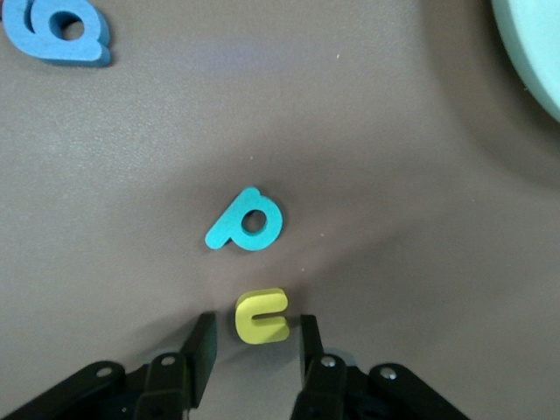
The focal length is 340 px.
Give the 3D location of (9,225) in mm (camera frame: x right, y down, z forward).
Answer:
(-113, 6, 139)

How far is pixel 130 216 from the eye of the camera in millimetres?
145

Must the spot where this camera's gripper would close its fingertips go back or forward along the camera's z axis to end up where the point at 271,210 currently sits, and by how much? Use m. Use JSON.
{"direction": "back", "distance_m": 0.018}

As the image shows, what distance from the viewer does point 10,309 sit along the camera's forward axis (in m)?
0.143

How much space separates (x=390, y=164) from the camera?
0.520 feet

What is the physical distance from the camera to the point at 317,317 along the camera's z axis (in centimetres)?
16.4

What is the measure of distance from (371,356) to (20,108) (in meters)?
0.192

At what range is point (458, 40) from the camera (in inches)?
6.04

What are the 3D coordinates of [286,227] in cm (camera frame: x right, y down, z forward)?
(0.2, 0.8, 15.6)

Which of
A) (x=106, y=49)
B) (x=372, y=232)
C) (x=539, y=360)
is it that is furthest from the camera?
(x=539, y=360)

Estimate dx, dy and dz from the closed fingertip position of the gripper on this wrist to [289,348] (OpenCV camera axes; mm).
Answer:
(14, 7, 0)

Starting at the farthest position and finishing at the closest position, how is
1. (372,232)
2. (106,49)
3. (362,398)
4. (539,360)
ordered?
(539,360) > (372,232) > (106,49) > (362,398)

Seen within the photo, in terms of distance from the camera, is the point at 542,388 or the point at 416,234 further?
the point at 542,388

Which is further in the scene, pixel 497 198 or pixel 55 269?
pixel 497 198

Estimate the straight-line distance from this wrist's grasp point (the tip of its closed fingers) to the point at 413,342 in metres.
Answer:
0.079

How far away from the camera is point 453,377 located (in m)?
0.180

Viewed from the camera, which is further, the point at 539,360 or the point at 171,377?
the point at 539,360

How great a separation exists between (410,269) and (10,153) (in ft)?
0.603

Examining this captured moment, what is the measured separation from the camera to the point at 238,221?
0.144 metres

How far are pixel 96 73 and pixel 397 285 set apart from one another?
0.165 metres

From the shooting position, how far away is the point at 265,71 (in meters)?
0.145

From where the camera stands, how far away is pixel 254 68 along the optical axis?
144mm

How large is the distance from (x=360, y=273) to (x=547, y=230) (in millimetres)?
104

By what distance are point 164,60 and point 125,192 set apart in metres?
0.057

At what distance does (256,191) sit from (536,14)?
14.6cm

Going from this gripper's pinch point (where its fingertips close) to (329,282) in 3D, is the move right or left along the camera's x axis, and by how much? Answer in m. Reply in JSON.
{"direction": "right", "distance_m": 0.033}

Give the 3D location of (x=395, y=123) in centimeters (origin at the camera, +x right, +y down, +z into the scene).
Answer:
(5.2, -4.0, 15.6)
